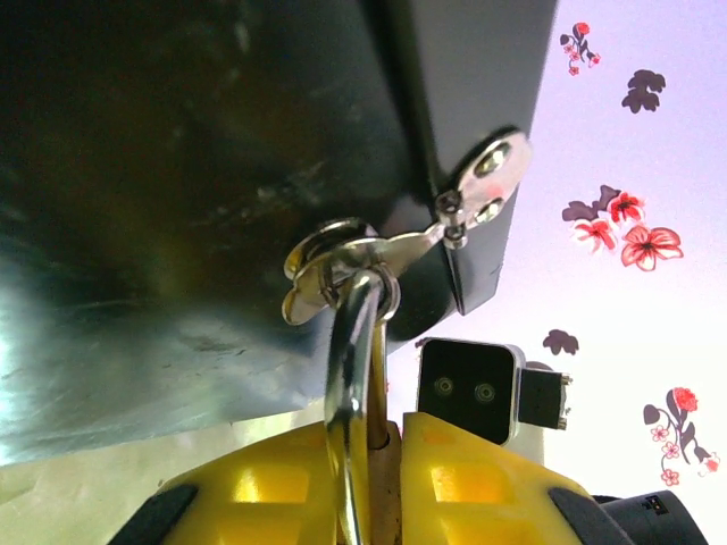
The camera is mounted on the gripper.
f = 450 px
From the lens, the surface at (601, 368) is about 0.55m away.
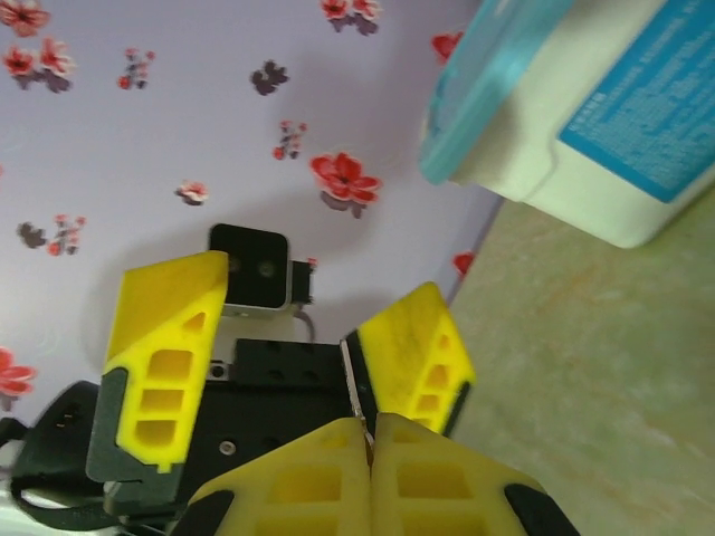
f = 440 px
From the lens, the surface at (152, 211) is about 0.65m away.
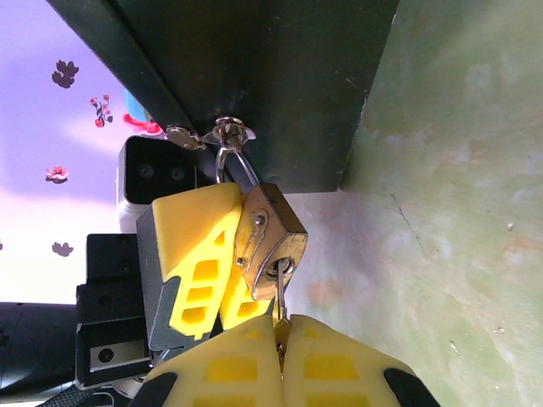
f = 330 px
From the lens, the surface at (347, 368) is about 0.07m away.
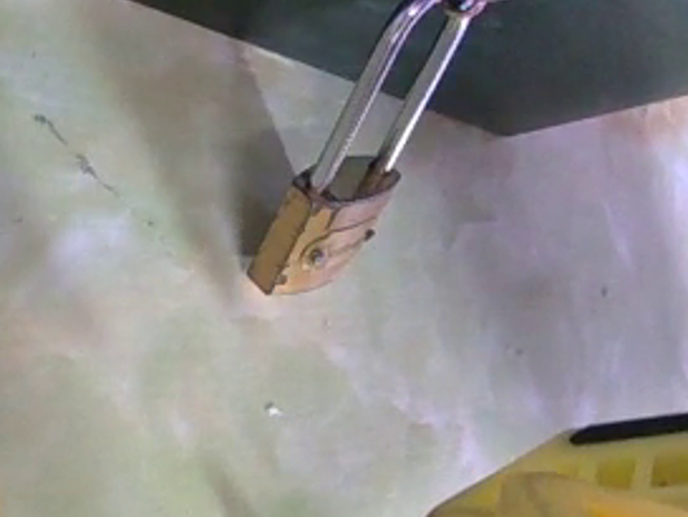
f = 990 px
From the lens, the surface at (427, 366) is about 0.26m away.
